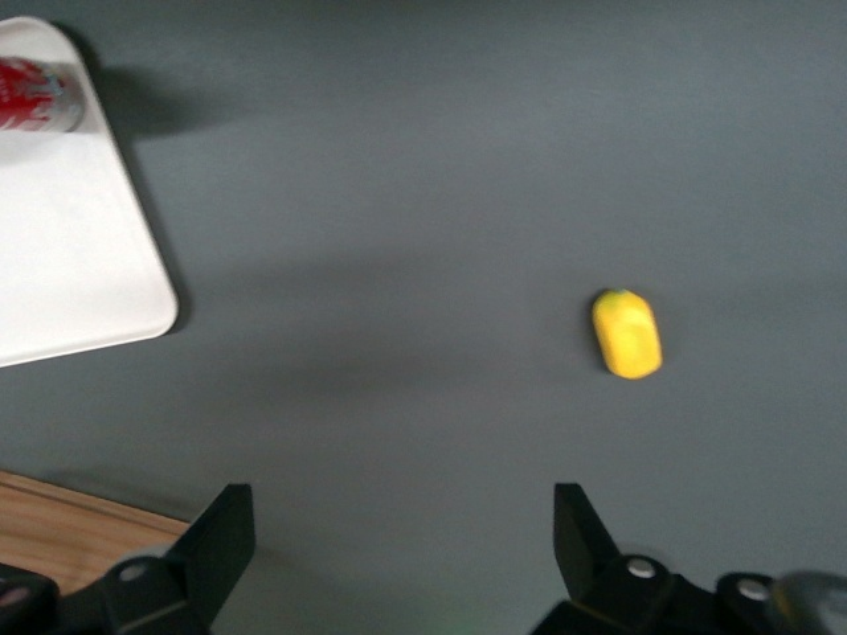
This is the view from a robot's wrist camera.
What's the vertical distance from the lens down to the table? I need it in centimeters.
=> 43.7 centimetres.
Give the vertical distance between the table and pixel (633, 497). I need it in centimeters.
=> 0.0 centimetres.
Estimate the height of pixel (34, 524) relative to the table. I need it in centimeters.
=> 5.2 centimetres.
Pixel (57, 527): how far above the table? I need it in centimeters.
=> 5.0 centimetres.
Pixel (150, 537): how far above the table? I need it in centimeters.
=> 3.1 centimetres.
